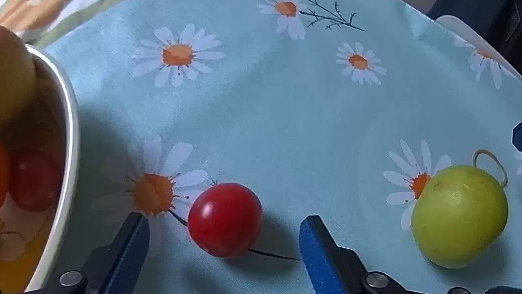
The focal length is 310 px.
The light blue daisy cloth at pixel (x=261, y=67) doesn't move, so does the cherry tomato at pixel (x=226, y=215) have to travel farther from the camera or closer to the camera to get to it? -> Farther.
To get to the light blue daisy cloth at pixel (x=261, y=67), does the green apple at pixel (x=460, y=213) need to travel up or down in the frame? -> Up.
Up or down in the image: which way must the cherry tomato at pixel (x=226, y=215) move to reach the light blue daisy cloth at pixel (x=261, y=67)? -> Up.
